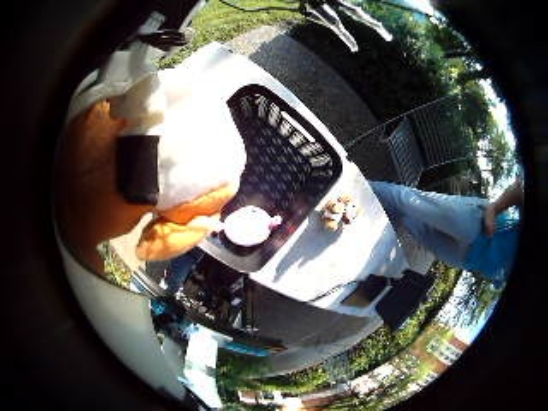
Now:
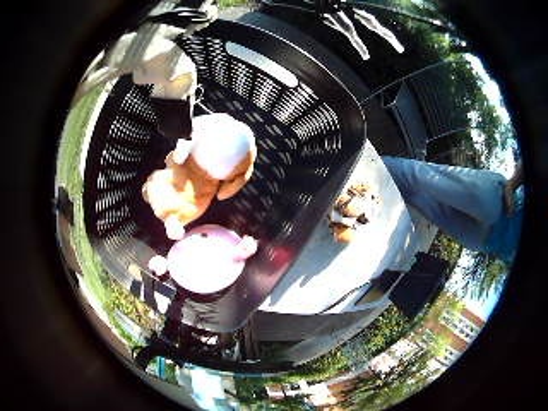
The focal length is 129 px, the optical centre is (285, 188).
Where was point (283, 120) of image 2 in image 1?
[303, 153]
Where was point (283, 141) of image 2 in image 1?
[301, 165]
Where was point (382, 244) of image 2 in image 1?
[368, 247]
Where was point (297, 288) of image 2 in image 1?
[296, 269]
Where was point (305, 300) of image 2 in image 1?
[300, 284]
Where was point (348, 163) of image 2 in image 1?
[331, 182]
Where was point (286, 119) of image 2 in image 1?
[305, 153]
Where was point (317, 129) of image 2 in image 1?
[321, 162]
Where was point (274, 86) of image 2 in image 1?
[302, 138]
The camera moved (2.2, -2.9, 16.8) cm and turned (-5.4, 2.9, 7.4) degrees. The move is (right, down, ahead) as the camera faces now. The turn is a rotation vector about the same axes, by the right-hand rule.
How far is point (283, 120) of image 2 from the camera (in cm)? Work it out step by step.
Same point in image 1: (303, 153)
Lens distortion: too large to triangulate
Depth ≈ 21.2 cm
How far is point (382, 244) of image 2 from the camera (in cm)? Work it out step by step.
Same point in image 1: (368, 247)
Lens distortion: too large to triangulate
Depth ≈ 39.7 cm
